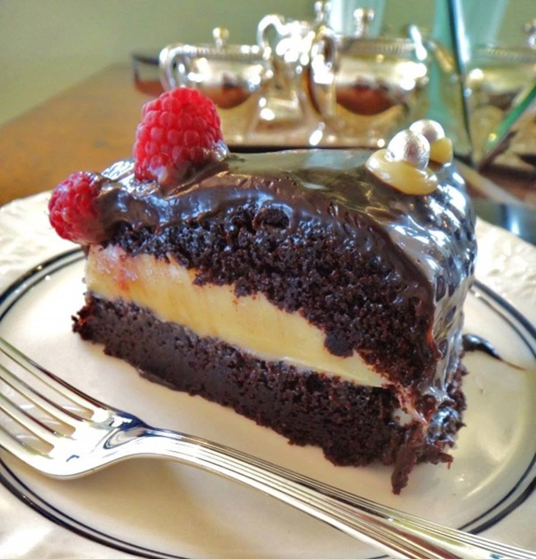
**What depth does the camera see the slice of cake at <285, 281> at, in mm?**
196 millimetres

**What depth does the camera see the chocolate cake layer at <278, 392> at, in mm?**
210 millimetres

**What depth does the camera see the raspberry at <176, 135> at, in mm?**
198 millimetres

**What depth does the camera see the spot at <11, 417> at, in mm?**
190 millimetres

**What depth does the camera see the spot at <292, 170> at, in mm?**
193 millimetres

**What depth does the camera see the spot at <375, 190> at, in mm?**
188 millimetres

